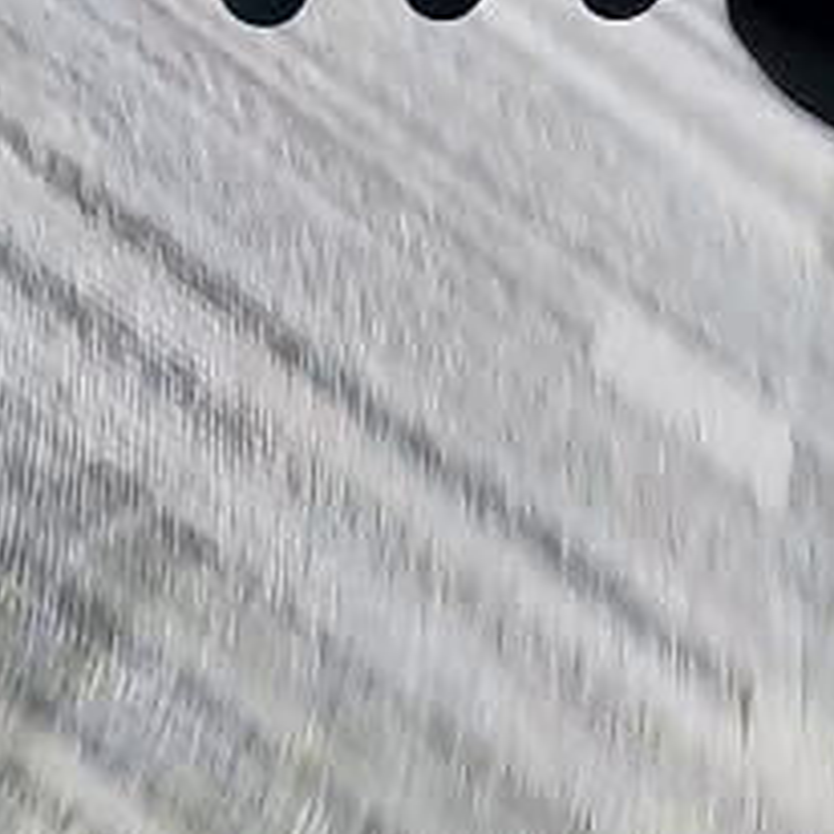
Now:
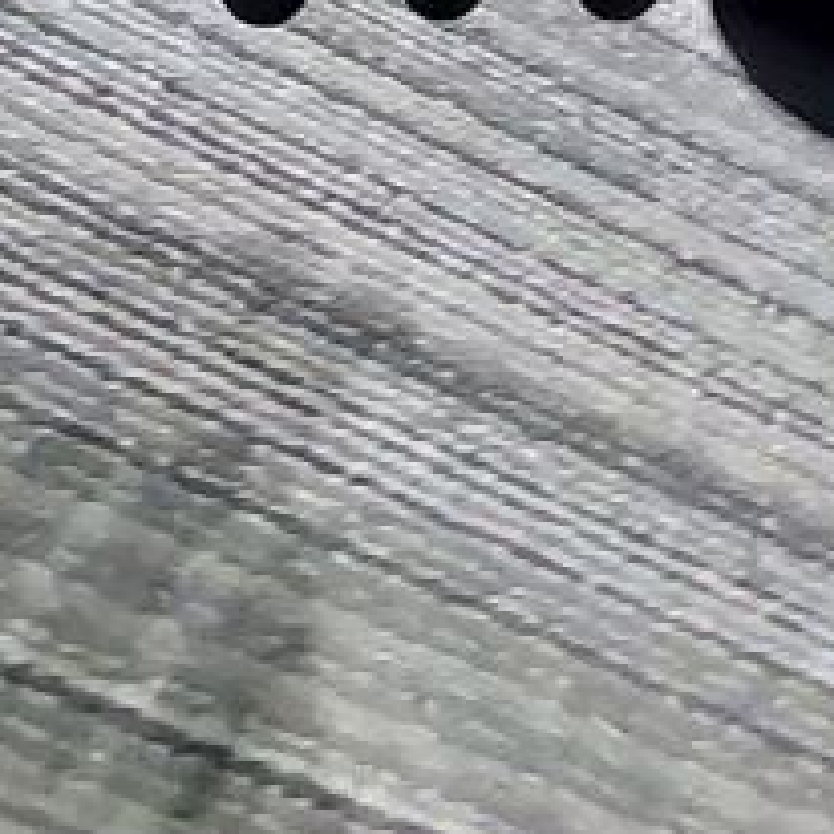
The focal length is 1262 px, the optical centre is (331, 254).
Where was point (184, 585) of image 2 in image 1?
out of view
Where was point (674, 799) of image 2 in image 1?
out of view
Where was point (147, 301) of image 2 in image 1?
out of view
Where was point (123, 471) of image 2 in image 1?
out of view
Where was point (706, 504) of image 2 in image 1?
out of view
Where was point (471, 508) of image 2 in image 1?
out of view
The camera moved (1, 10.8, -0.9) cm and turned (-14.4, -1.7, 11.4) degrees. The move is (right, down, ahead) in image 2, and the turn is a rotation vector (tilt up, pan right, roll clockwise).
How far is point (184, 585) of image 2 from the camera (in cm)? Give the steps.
Same point in image 1: out of view, so can't triangulate
Depth ≈ 22.8 cm
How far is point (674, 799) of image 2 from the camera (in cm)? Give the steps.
Same point in image 1: out of view, so can't triangulate
Depth ≈ 24.1 cm
